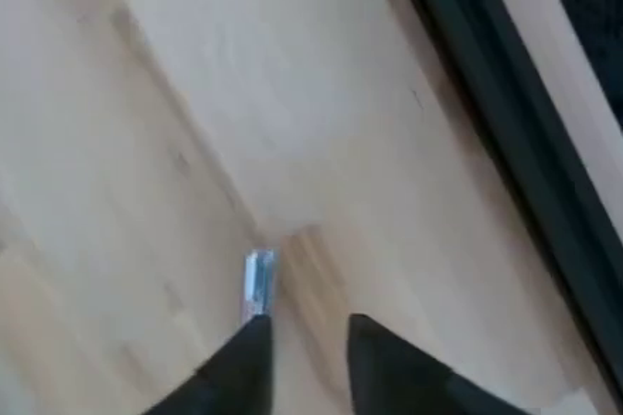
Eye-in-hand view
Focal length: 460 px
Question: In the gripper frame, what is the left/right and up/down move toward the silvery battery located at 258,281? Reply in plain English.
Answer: The alignment correction needed for the silvery battery located at 258,281 in the gripper's frame is 1.3cm to the left and 2.1cm down.

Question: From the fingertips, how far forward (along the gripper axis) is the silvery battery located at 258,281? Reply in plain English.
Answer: Ignoring sideways offset, the silvery battery located at 258,281 is ahead of the fingertips along the tool axis by 8.3cm.

